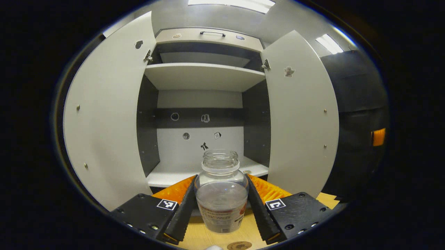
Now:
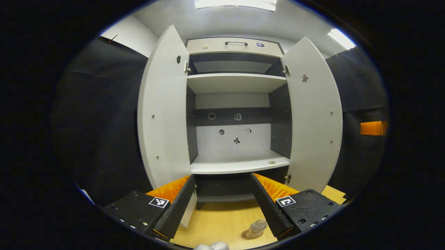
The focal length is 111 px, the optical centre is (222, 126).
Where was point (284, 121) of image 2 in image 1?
[260, 124]
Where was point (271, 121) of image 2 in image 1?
[244, 124]
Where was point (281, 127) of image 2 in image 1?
[256, 131]
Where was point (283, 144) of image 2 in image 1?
[259, 150]
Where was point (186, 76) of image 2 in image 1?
[145, 65]
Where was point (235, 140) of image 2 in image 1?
[203, 145]
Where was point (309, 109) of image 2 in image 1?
[295, 108]
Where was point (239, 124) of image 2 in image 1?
[207, 127]
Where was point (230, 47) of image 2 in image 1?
[205, 36]
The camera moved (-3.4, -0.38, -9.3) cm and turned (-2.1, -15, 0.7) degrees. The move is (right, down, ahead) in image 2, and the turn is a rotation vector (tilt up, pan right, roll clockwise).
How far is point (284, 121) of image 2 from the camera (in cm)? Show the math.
In image 1: (260, 124)
Lens distortion: too large to triangulate
Depth by eye ≈ 48.5 cm
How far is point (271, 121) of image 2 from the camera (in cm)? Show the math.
In image 1: (244, 124)
Lens distortion: small
Without the rotation = (244, 124) rotated by (2.1, 15, -0.7) degrees = (277, 119)
Parallax in x = 277 − 271 = 6 px, too small to triangulate
Depth by eye ≈ 63.9 cm
